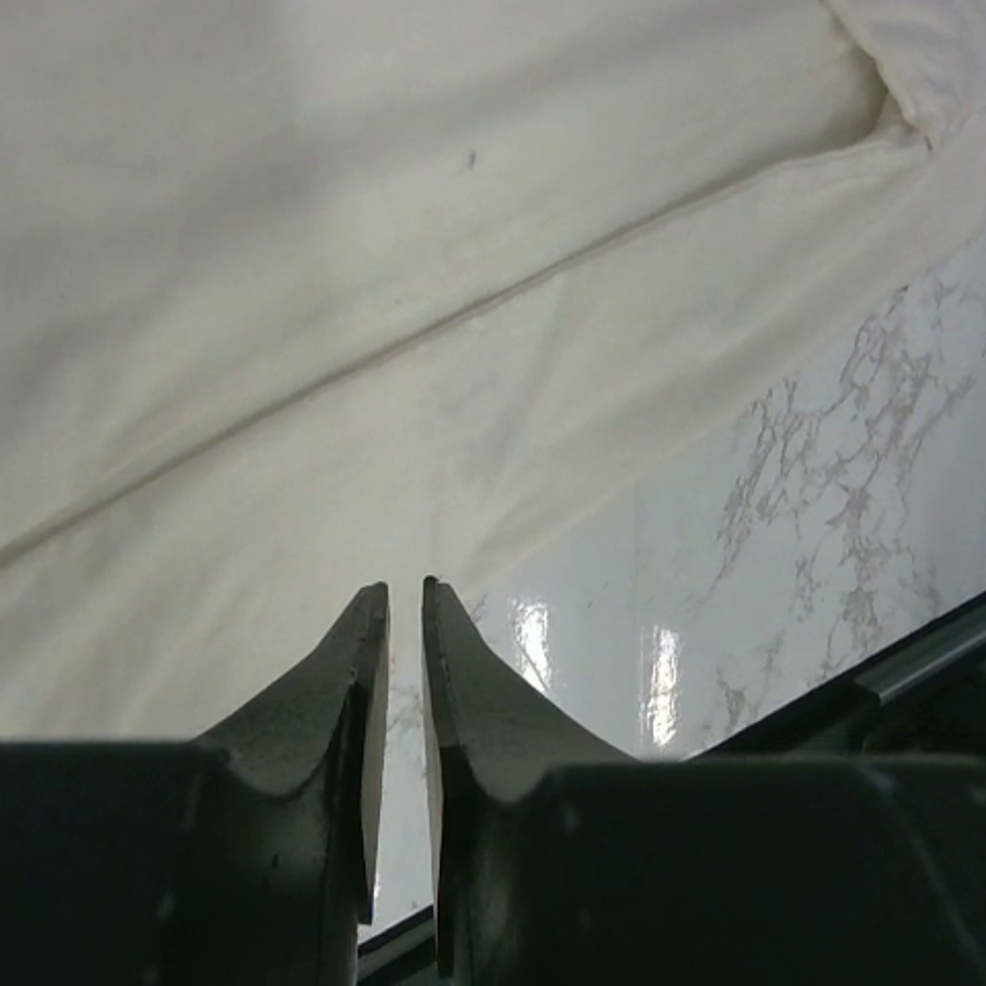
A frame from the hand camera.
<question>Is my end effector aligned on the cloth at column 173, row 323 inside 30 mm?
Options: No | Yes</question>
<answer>No</answer>
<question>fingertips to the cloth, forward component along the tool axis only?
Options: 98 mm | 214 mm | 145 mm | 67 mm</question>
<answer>98 mm</answer>
